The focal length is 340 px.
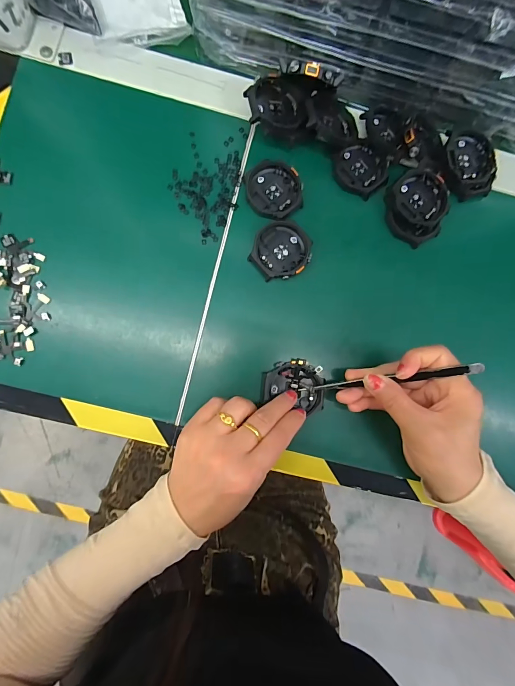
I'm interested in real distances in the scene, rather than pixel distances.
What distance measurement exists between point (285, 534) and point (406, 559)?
2.971 ft

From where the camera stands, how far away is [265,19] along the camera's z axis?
0.28 m

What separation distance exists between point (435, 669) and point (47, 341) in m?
1.45

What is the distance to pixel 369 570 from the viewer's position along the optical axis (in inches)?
41.27

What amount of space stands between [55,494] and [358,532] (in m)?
0.93

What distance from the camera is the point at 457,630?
106.7cm

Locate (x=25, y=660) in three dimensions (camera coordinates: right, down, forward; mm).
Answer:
(-168, 229, 242)

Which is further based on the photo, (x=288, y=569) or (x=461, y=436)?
(x=288, y=569)

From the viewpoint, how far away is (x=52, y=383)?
27.7 centimetres

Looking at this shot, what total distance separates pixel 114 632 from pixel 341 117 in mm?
498

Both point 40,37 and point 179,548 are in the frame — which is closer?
point 179,548

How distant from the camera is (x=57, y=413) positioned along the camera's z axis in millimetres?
275

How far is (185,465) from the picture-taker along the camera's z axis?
0.24 m

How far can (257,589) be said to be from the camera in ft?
1.13

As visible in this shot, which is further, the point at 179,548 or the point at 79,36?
the point at 79,36

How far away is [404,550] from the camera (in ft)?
3.46

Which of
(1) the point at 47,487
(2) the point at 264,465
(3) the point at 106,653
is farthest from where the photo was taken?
(1) the point at 47,487

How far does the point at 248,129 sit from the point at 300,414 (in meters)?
0.26

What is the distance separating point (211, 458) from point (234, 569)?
0.632 feet

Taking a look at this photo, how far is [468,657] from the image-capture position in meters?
1.09

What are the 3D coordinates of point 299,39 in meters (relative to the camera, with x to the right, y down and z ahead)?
(0.035, -0.258, 0.285)

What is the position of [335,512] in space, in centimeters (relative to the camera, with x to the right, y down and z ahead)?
(24.8, 53.8, 106.2)

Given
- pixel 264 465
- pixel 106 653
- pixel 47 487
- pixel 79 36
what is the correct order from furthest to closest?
pixel 47 487 → pixel 79 36 → pixel 106 653 → pixel 264 465
